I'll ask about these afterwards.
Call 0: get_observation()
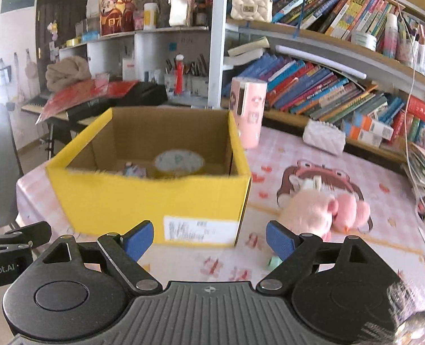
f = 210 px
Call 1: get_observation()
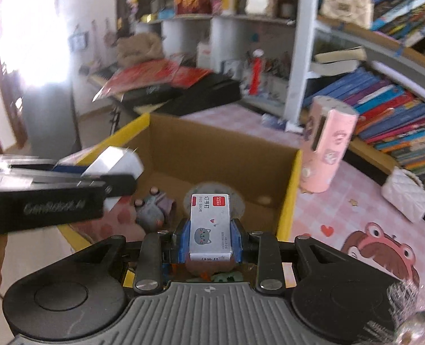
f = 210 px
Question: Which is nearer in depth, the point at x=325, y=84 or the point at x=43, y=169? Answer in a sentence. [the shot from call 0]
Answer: For the point at x=325, y=84 versus the point at x=43, y=169, closer to the camera is the point at x=43, y=169.

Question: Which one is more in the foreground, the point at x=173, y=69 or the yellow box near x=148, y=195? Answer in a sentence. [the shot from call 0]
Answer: Of the point at x=173, y=69 and the yellow box near x=148, y=195, the shallower in depth is the yellow box near x=148, y=195.

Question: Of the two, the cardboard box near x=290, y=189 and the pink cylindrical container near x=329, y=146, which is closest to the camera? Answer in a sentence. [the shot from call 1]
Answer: Of the cardboard box near x=290, y=189 and the pink cylindrical container near x=329, y=146, the one in front from the camera's view is the cardboard box.

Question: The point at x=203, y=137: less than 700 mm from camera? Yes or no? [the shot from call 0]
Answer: Yes.

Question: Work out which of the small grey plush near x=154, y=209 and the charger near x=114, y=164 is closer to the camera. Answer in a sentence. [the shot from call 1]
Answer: Of the small grey plush near x=154, y=209 and the charger near x=114, y=164, the camera is closer to the charger.

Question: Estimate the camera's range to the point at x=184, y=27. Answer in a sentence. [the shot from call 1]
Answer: Along the camera's viewing axis, the point at x=184, y=27 is 939 mm out.

